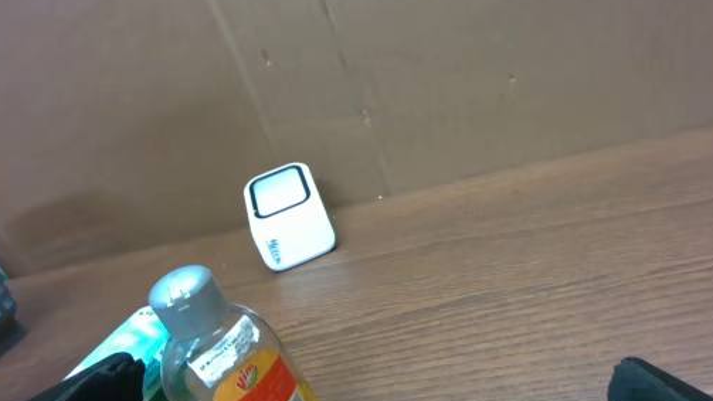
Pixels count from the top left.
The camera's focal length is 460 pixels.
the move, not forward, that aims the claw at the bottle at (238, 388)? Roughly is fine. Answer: 8 centimeters left, then 10 centimeters down
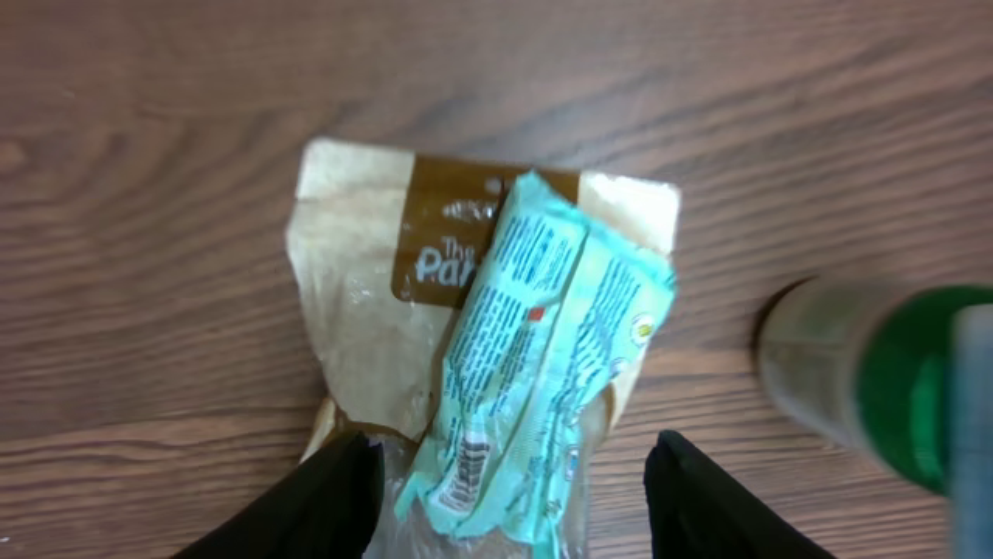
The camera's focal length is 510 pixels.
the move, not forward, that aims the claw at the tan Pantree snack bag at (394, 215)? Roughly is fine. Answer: 4 centimeters left, then 1 centimeter up
